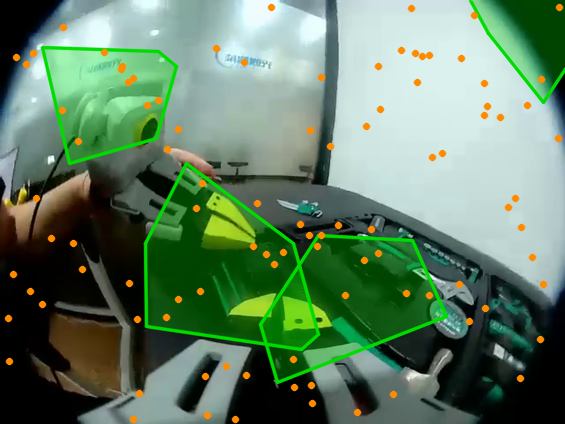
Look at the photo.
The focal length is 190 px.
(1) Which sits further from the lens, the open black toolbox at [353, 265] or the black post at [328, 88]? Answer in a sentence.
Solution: The black post lies farther out.
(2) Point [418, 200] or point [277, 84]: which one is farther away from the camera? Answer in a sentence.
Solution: Point [277, 84] is further.
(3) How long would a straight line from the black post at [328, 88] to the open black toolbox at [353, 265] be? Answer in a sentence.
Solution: The distance is about 91.0cm.
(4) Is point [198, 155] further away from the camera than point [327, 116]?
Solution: no
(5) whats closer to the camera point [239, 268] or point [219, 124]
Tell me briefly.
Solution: point [239, 268]
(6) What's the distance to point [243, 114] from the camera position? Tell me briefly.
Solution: About 67.6cm.
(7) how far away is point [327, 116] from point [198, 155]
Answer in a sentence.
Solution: The distance is about 63.0cm.
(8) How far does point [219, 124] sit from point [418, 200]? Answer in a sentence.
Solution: They're about 78.2cm apart.
